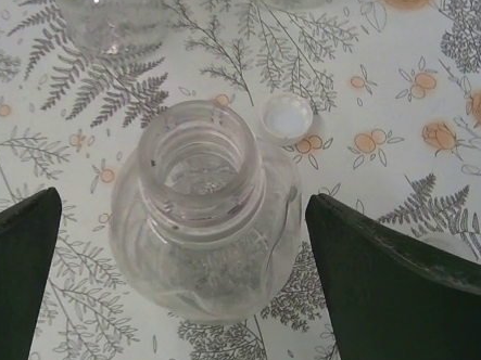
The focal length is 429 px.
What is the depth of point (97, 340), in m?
0.226
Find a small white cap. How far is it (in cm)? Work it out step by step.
Pixel: (288, 118)
Edge pixels: (262, 109), (308, 129)
Size in pixels = sqrt((308 - 262)^2 + (129 - 109)^2) = 50 px
Real size: about 3.1 cm
Depth = focal length * real size / size in pixels = 429 * 3.1 / 50 = 26.6 cm
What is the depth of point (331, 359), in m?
0.213
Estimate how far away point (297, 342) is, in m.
0.218
